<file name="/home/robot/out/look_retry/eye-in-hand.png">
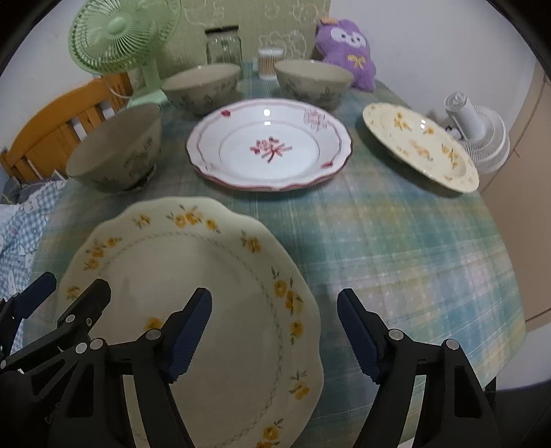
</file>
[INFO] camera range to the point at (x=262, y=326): 5 inches
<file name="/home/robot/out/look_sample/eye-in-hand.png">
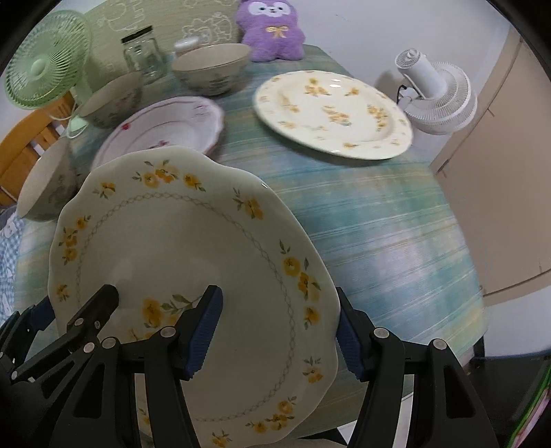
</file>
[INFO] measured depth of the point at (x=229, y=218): 4 inches
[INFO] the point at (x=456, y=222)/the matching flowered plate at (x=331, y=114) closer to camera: The point at (x=456, y=222)
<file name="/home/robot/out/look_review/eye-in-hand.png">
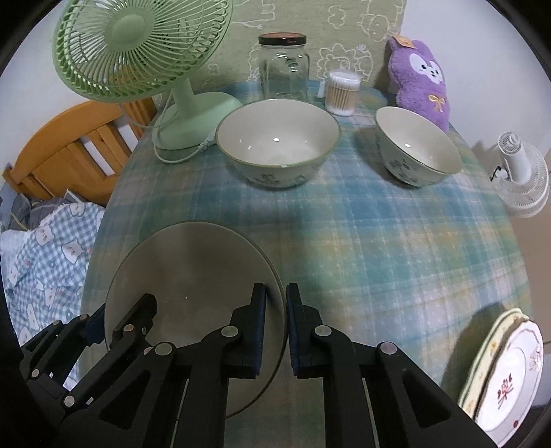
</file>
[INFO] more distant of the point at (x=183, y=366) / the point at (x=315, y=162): The point at (x=315, y=162)
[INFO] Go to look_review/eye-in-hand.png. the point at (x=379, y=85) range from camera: 14 inches
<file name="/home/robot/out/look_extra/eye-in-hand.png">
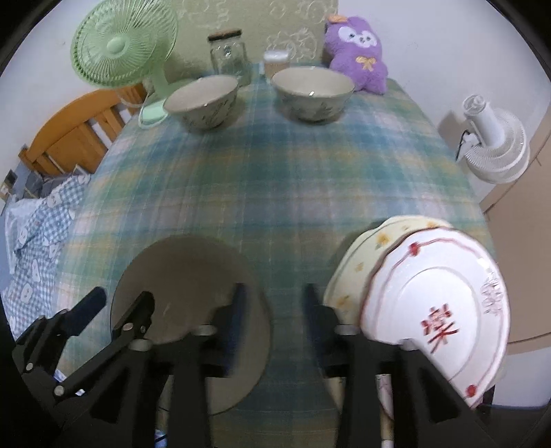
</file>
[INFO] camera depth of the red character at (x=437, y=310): 6 inches
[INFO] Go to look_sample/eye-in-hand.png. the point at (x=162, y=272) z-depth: 5 inches
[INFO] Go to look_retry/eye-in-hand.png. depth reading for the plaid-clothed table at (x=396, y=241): 7 inches
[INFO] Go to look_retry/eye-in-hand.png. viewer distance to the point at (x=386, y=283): 6 inches
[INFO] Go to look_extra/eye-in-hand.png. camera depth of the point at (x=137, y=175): 11 inches
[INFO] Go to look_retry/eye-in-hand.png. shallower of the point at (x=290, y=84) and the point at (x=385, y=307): The point at (x=385, y=307)
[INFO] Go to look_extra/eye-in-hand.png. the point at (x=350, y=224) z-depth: 9 inches
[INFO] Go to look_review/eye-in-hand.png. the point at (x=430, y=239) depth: 8 inches
